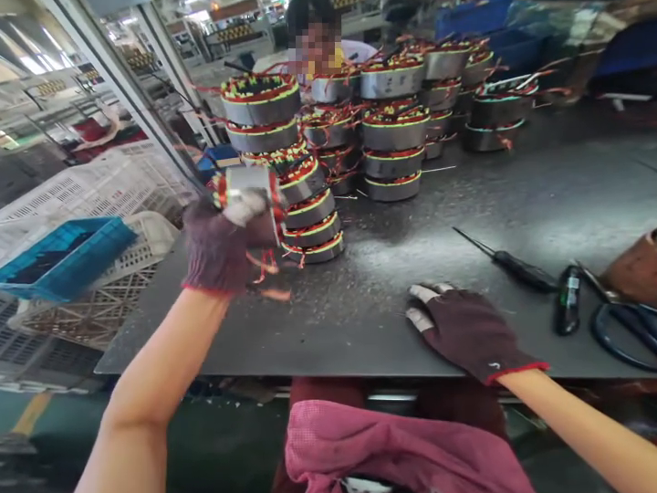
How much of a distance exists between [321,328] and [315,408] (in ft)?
0.747

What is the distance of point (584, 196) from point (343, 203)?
455 mm

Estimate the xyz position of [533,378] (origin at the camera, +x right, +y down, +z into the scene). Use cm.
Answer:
(20.5, 17.8, 31.1)

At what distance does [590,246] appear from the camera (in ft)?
1.610

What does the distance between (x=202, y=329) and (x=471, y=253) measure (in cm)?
44.7

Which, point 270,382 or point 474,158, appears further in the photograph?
point 270,382

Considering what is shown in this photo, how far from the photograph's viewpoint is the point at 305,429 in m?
0.458

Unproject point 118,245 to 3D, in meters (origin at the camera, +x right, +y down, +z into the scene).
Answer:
(-0.532, -0.003, 0.669)

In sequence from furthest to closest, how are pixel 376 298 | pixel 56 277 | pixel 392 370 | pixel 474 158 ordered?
pixel 474 158 → pixel 56 277 → pixel 376 298 → pixel 392 370

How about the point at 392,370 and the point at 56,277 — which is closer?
the point at 392,370

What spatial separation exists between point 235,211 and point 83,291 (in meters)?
0.644

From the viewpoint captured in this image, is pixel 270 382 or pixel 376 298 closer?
pixel 376 298

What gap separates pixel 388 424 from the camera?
52.2 centimetres

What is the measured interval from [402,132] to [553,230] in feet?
1.118

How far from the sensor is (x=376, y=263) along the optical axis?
1.706ft

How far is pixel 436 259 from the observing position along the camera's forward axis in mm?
511

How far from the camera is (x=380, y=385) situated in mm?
1021

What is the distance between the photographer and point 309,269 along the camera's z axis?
20.60 inches

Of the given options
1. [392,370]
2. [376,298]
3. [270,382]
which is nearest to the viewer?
[392,370]

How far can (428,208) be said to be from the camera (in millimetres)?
621

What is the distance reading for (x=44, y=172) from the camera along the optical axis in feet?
10.369

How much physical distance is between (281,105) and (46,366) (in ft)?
4.327

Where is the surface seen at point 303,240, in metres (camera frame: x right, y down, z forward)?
(-0.046, -0.014, 0.495)
